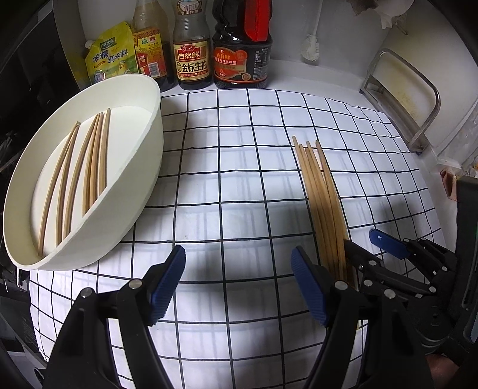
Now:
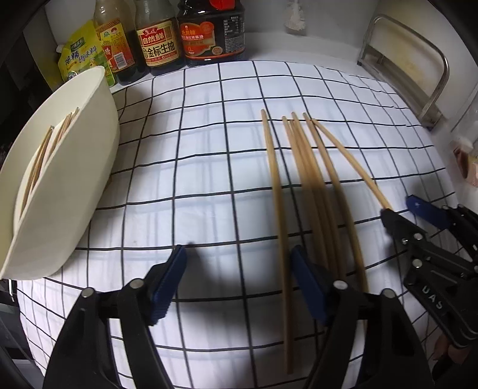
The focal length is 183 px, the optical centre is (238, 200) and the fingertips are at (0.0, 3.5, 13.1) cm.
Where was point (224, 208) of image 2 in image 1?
[260, 212]
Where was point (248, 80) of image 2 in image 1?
[272, 108]
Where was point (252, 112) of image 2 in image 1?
[276, 139]
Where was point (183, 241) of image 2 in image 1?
[229, 236]
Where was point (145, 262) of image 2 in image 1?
[195, 252]
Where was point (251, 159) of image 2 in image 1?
[278, 177]
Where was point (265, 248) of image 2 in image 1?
[290, 242]
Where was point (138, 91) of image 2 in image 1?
[173, 103]
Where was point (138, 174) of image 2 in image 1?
[185, 180]
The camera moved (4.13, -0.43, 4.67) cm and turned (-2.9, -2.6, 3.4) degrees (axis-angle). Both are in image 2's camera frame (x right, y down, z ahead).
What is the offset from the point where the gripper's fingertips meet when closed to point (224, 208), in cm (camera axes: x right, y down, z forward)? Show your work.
Same point in image 1: (260, 212)
Lens distortion: small
Corrected for the turn = (260, 212) rotated by (2.9, 2.6, -3.4) degrees = (269, 201)
Disparity in x = 269 − 224 = 45 px
Pixels from centre = 269 − 238 = 31 px
Depth = (focal length × move right − pixels from centre × move ahead) / disparity = (183 × 4.13 − 31 × 4.67) / 45 = (755.79 − 144.77) / 45 = 611.02 / 45 = 13.6 cm
Right of the camera = (x − centre x) × depth / focal length = (224 − 238) × 13.6 / 183 = -1.0 cm
Down from the camera = (y − centre y) × depth / focal length = (208 − 200) × 13.6 / 183 = 0.6 cm
Offset = (right, down, depth) − fingertips = (-1.0, 0.6, 13.6) − (0.0, 3.5, 13.1) = (-1.0, -2.9, 0.5) cm
Between the fingers? no
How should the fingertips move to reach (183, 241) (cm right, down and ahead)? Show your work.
Same point in image 1: (229, 236)
Lens distortion: small
Corrected for the turn = (229, 236) rotated by (2.9, 2.6, -3.4) degrees = (239, 227)
Disparity in x = 239 − 183 = 56 px
Pixels from centre = 239 − 238 = 1 px
Depth = (focal length × move right − pixels from centre × move ahead) / disparity = (183 × 4.13 − 1 × 4.67) / 56 = (755.79 − 4.67) / 56 = 751.12 / 56 = 13.4 cm
Right of the camera ≈ -4.2 cm
Down from the camera ≈ 3.1 cm
Offset = (right, down, depth) − fingertips = (-4.2, 3.1, 13.4) − (0.0, 3.5, 13.1) = (-4.2, -0.4, 0.3) cm
Between the fingers? maybe
